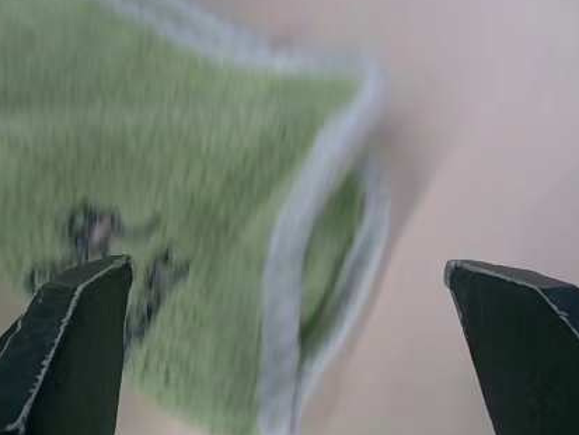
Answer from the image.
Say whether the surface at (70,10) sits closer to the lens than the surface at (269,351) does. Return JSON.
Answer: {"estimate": false}
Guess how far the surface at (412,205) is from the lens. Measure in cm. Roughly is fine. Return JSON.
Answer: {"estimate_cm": 19}
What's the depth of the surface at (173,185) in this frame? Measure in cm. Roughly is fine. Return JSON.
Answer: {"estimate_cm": 17}
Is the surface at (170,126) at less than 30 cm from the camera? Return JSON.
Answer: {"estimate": true}
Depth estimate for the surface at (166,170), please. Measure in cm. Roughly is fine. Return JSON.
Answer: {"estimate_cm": 17}
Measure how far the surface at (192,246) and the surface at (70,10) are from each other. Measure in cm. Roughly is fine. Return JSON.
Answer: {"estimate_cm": 10}
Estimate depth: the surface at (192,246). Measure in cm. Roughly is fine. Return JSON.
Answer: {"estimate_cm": 16}
